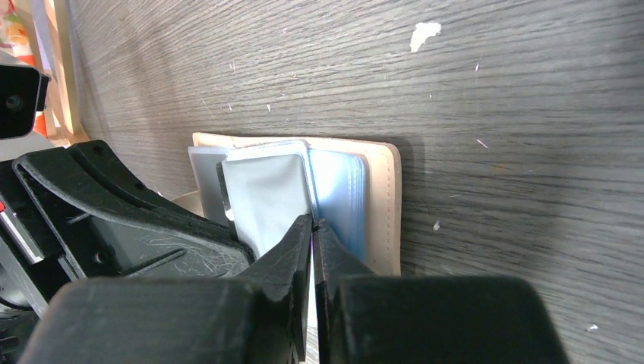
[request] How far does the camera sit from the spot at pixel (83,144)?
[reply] 18.4 centimetres
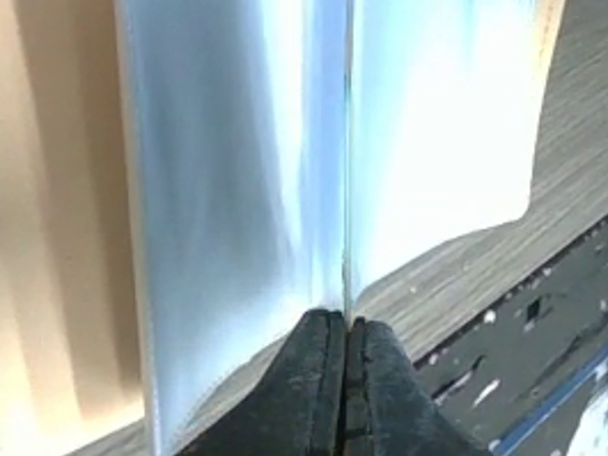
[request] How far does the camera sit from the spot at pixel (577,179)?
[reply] 30.9 centimetres
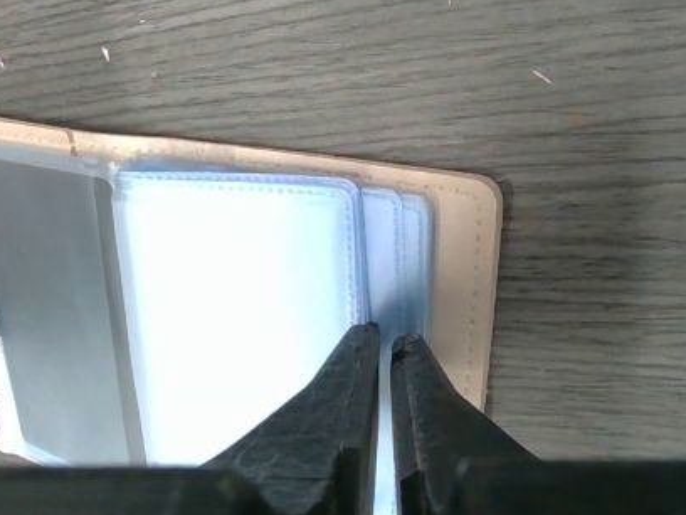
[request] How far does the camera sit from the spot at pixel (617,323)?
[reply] 13.1 centimetres
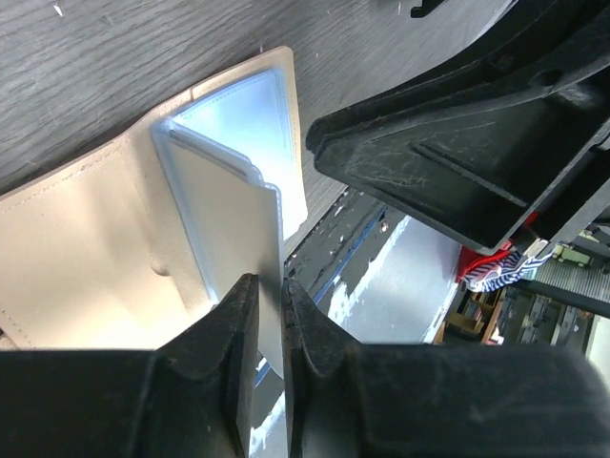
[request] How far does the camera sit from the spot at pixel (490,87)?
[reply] 14.7 centimetres
